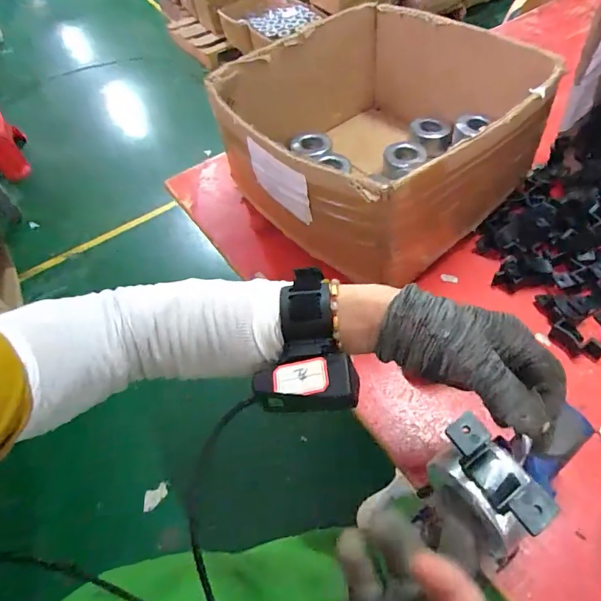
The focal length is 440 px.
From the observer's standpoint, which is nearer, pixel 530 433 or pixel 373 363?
pixel 530 433

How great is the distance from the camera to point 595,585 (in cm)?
33.2

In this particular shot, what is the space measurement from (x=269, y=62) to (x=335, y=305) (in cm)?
41.8

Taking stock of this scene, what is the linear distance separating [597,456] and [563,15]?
0.962 metres

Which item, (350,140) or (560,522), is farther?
(350,140)

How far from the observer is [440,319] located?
276 millimetres

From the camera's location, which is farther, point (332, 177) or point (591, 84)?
point (591, 84)

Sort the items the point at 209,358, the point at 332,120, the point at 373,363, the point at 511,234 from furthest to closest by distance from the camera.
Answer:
the point at 332,120 > the point at 511,234 > the point at 373,363 > the point at 209,358

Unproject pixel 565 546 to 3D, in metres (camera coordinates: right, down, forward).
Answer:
(0.213, 0.196, 0.348)

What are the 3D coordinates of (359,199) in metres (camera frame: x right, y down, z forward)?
(0.054, -0.092, 0.382)

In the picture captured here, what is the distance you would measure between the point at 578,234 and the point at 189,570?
580 mm

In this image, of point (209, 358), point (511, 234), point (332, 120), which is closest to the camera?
point (209, 358)

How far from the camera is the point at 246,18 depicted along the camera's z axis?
95.52 inches

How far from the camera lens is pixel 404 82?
668 mm

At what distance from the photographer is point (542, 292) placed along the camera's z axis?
0.474m

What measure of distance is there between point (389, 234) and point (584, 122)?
387 millimetres

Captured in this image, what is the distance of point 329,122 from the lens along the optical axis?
68.2cm

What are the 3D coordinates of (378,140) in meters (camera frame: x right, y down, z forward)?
(0.131, -0.266, 0.692)

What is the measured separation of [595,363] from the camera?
426 millimetres

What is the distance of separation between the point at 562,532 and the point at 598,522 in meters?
0.032

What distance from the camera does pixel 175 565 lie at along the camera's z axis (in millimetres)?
512

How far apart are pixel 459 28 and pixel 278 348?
0.521m

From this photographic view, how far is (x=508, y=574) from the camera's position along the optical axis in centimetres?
34.3
